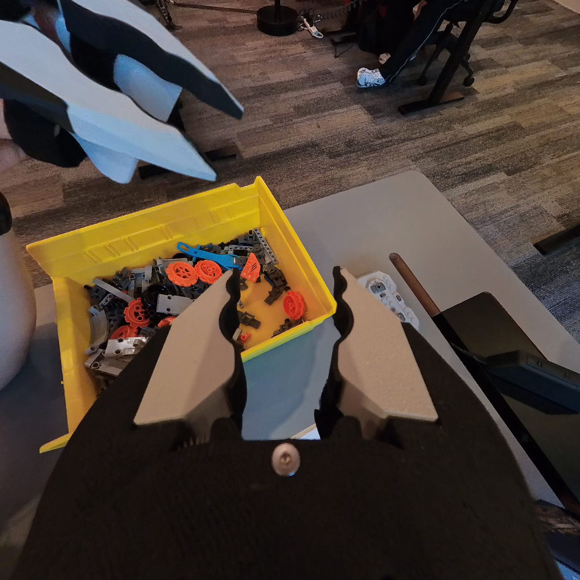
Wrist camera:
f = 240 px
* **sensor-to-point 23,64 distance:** 3.9 in
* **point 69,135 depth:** 5.2 in
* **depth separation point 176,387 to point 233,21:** 85.2 in
